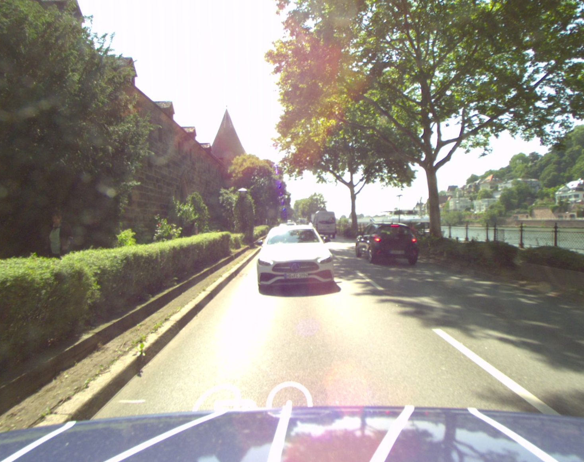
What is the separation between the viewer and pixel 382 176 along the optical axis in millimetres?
47894

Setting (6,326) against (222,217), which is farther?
(222,217)

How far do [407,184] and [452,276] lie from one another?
112ft

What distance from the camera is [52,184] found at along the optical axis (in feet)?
30.1

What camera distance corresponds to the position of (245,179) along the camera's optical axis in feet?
157

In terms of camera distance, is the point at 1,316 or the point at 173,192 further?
the point at 173,192

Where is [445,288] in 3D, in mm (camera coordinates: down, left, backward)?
(1394, -3750, -8915)

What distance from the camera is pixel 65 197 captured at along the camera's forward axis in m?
9.91

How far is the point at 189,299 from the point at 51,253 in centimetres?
334

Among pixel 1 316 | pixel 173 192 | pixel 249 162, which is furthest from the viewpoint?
pixel 249 162

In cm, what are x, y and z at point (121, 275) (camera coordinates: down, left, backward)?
(63, 242, -509)

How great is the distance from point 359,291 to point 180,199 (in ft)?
75.1

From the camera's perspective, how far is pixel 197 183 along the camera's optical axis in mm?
33942

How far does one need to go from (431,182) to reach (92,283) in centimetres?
1933

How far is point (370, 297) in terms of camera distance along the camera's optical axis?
769cm

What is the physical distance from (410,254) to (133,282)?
888 cm

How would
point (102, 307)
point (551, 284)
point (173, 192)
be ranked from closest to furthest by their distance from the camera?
point (102, 307) → point (551, 284) → point (173, 192)

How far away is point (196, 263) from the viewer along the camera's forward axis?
9.14m

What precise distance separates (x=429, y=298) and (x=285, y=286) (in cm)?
344

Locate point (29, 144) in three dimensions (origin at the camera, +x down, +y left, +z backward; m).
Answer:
(-2.08, 6.33, -8.59)

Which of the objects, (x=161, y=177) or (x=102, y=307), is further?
(x=161, y=177)

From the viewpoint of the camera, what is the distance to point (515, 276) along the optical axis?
10098 mm

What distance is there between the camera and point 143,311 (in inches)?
220
